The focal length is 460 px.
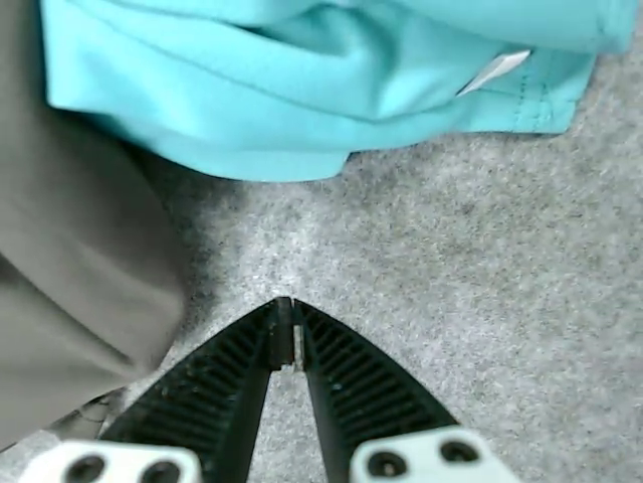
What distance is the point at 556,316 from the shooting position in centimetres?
16.1

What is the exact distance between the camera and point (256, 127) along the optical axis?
88mm

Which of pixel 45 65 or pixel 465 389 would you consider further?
pixel 465 389

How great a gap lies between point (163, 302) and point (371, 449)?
7.6 centimetres

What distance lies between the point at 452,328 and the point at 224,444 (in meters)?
0.10

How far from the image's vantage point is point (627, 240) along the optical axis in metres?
0.15

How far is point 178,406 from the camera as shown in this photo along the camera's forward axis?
8.7 cm

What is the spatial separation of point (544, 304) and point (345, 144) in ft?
0.34

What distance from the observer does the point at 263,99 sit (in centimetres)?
8.6

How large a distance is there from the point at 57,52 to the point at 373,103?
0.195 feet

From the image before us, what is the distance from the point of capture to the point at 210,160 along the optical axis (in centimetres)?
10.7

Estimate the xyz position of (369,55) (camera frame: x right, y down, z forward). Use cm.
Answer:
(1.2, -3.6, 9.3)

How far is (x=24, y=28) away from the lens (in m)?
0.07

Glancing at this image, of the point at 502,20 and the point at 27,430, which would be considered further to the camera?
the point at 27,430

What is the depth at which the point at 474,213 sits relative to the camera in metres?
0.15

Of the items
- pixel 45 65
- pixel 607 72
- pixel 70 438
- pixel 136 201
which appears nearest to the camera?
pixel 45 65

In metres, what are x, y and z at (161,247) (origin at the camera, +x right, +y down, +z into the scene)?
(-0.040, 0.003, 0.123)
